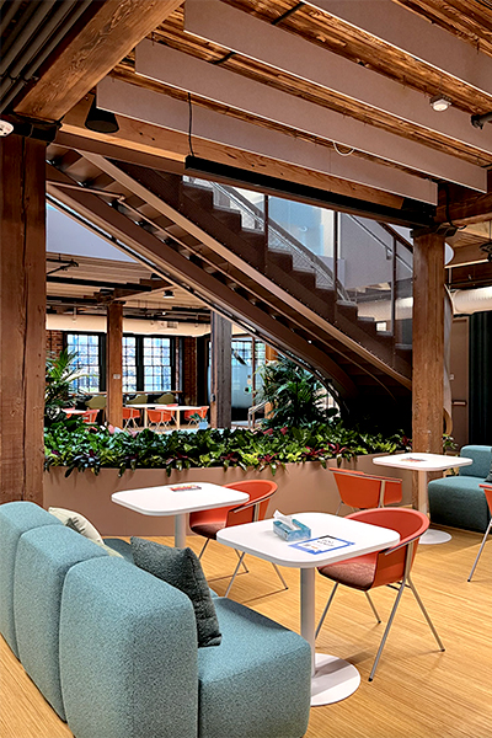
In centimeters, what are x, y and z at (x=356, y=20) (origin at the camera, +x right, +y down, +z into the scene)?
(59, -187, 324)

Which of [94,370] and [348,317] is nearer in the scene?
[348,317]

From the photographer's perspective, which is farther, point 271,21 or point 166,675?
point 271,21

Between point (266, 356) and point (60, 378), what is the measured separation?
6.26 meters

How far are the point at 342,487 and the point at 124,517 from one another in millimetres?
2108

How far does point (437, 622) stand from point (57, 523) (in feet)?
8.32

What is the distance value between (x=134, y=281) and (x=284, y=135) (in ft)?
22.2

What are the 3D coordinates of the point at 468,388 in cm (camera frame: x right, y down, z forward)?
(422, 36, 1151)

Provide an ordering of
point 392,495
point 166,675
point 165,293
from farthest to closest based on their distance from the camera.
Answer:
point 165,293
point 392,495
point 166,675

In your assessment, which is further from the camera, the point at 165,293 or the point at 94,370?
the point at 94,370

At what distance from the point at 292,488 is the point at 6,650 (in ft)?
11.6

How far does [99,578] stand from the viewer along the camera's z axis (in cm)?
242

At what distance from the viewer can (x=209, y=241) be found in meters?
6.23

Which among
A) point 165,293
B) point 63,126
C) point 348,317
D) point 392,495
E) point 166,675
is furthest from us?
point 165,293

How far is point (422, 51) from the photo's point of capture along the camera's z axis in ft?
11.7

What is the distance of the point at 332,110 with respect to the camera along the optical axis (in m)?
4.78

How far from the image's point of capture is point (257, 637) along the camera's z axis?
2.66 metres

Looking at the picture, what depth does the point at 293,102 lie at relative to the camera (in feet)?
14.9

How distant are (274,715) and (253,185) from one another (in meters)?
3.47

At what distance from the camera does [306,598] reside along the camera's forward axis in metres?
3.09

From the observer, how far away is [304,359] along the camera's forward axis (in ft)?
28.1

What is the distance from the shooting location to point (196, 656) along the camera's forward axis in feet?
7.50

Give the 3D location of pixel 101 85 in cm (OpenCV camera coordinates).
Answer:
(-99, -195, 416)
